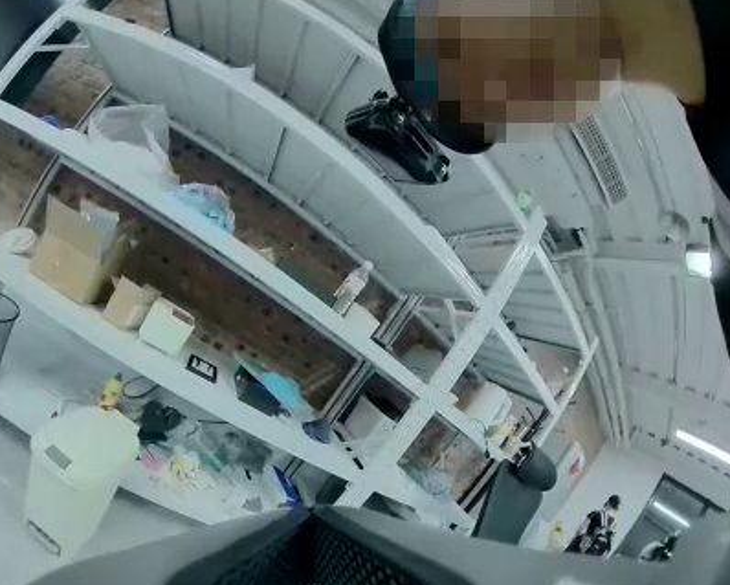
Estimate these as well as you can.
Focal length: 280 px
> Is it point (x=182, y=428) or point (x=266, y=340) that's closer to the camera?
Point (x=182, y=428)
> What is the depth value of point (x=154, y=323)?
Approximately 0.67m
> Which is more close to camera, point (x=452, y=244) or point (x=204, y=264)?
Point (x=204, y=264)
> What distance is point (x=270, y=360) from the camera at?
Approximately 1.35m
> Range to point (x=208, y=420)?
Approximately 1.06m
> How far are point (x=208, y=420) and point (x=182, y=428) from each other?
Approximately 0.15m
